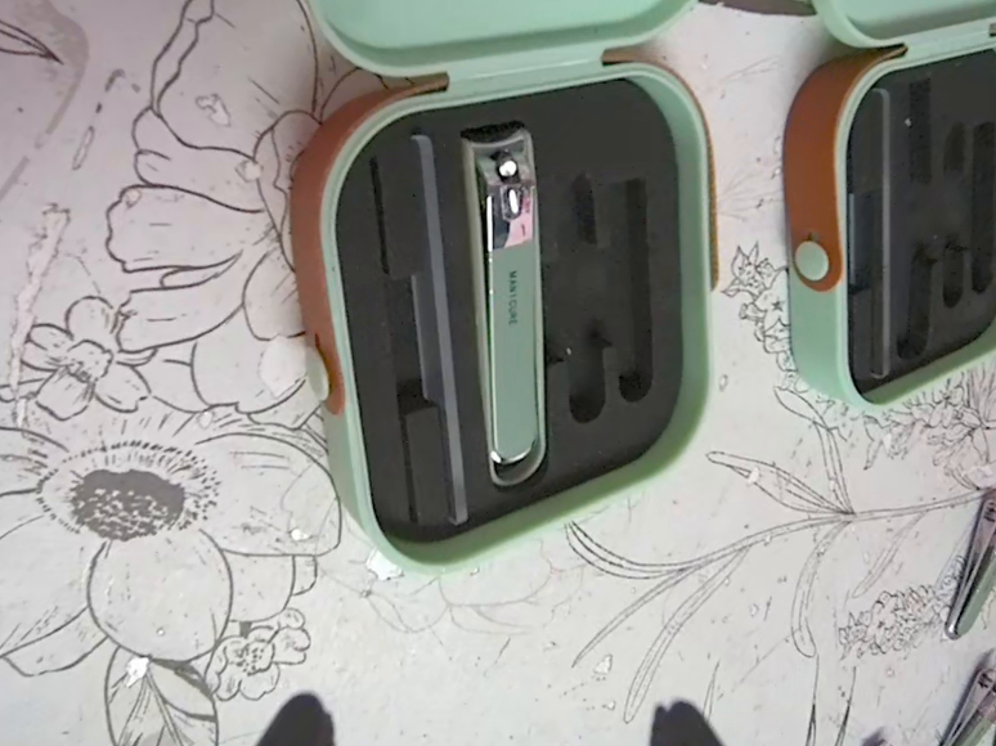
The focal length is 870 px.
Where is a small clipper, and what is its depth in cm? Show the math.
Position in the image: (501, 160)
Opposite edges: (497, 127), (523, 482)
Apparent span = sqrt((523 - 497)^2 + (482 - 127)^2) = 356 px
Actual span: about 8.5 cm
Distance = focal length * actual span / apparent span = 870 * 8.5 / 356 = 20.8 cm
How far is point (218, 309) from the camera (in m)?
0.191
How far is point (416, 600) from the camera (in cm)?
22.8
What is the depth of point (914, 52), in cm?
26.6
